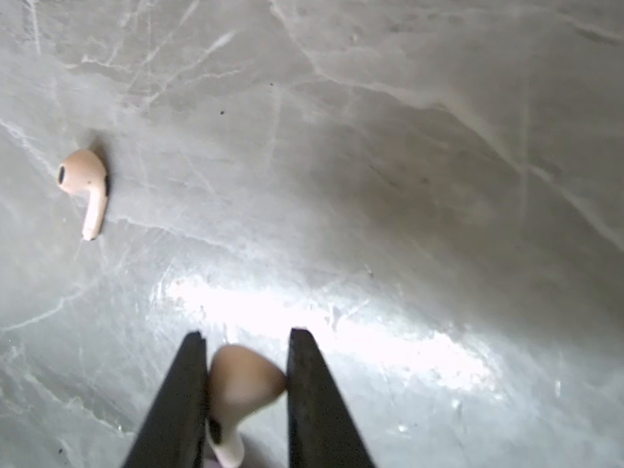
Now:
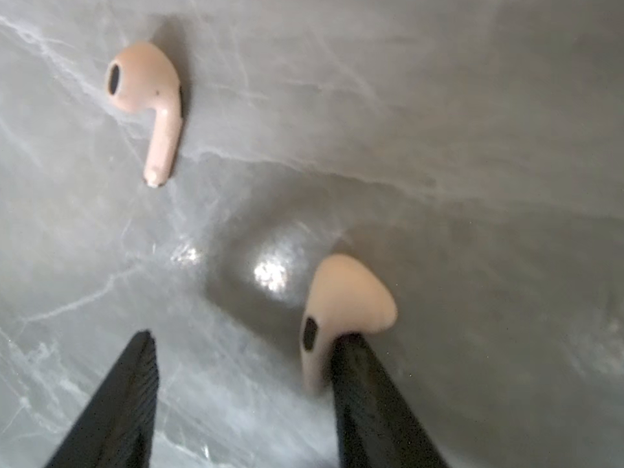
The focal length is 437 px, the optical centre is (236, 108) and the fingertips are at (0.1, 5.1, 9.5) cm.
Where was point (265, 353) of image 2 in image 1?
[155, 353]
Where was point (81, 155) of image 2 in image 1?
[45, 214]
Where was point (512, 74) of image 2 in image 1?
[281, 187]
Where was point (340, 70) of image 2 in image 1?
[196, 175]
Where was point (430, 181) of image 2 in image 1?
[243, 246]
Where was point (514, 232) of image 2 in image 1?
[285, 278]
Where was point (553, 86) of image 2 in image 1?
[300, 195]
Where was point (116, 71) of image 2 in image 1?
[62, 170]
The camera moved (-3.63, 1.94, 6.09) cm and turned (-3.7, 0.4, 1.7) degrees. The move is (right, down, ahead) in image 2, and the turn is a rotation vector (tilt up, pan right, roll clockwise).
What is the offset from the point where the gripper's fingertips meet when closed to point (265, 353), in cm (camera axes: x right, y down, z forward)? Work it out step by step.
Match in image 1: (155, 353)
Lens distortion: small
Without the rotation = (155, 353) rotated by (3.7, -0.4, -1.7) degrees = (161, 320)
Shift in x = 161 - 265 = -104 px
Pixels from centre = 161 - 236 = -75 px
Depth = (focal length * move right - pixels from centre * move ahead) / shift = (437 * (-3.63) - (-75) * 6.09) / (-104) = (-1586.31 - (-456.75)) / (-104) = -1129.56 / (-104) = 10.9 cm
Right of the camera: about 0.7 cm
Down from the camera: about 5.7 cm
Offset = (right, down, depth) - fingertips = (0.7, 5.7, 10.9) - (0.1, 5.1, 9.5) = (0.6, 0.6, 1.4) cm
Between the fingers? maybe
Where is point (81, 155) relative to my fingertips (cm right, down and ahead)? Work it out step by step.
Match in image 1: (45, 214)
Lens distortion: small, but non-square pixels can throw off triangulation
Depth by eye: about 12.1 cm
Right of the camera = (x - centre x) * depth / focal length = (81 - 236) * 12.1 / 437 = -4.3 cm
Down from the camera = (y - centre y) * depth / focal length = (155 - 108) * 12.1 / 437 = 1.3 cm
Offset = (right, down, depth) - fingertips = (-4.3, 1.3, 12.1) - (0.1, 5.1, 9.5) = (-4.4, -3.8, 2.6) cm
Between the fingers? no
